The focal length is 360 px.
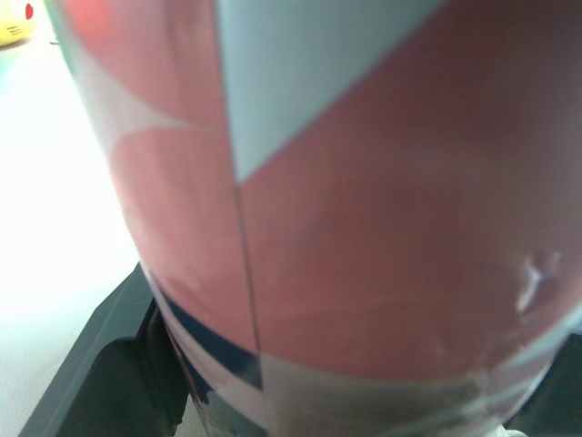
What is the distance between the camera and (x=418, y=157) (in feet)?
0.152

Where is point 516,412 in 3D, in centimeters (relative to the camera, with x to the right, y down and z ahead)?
(4.1, 3.5, 6.4)

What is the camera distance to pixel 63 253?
11.5 cm

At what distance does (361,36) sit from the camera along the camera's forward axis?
4.3 cm

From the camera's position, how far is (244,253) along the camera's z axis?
0.166ft

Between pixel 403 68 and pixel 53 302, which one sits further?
pixel 53 302

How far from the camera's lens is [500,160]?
48 mm

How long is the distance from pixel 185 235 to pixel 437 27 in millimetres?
44

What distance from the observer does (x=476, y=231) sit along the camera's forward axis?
0.050 m

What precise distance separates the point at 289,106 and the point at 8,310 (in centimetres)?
10.2

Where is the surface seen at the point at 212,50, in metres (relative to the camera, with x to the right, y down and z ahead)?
(-0.010, -0.021, 0.045)

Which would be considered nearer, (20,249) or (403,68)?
(403,68)

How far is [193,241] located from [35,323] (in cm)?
7.2

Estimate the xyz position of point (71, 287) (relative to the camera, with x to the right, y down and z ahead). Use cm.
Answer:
(-6.5, 2.0, 10.5)

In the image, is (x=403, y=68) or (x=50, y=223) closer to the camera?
(x=403, y=68)

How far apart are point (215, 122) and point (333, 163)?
17mm

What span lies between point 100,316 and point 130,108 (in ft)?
0.118

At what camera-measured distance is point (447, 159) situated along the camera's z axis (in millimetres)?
47

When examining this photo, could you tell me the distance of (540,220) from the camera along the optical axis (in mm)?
51

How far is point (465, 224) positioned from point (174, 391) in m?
0.061

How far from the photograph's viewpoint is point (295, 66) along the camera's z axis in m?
0.044
